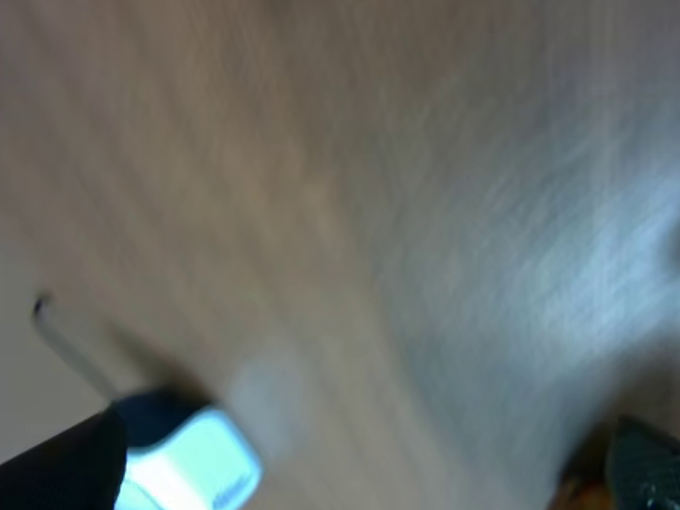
(1) In terms of depth, which comes first from the camera: the surface at (213, 63) or the surface at (471, 182)?
Solution: the surface at (471, 182)
(2) Figure out whether the surface at (332, 412) or the surface at (594, 375) is nearer the camera.
Solution: the surface at (594, 375)
(3) Between the surface at (60, 140) and the surface at (333, 11), which is nearer the lens?
Solution: the surface at (333, 11)
(4) If you measured straight from the surface at (594, 375) to the surface at (412, 463) with a ruler, what would you get?
Solution: around 0.124 metres
(5) What distance separates the surface at (412, 463) from the camera?
Solution: around 0.229 metres
(6) Now find how far the surface at (213, 63) is from the surface at (333, 11).
Solution: around 0.046 metres
(7) how far away is the surface at (471, 182) from the surface at (60, 140)
Solution: around 0.197 metres
